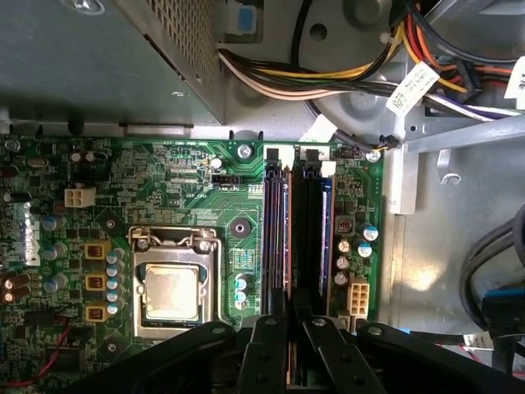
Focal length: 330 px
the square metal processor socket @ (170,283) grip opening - 1.2 inches
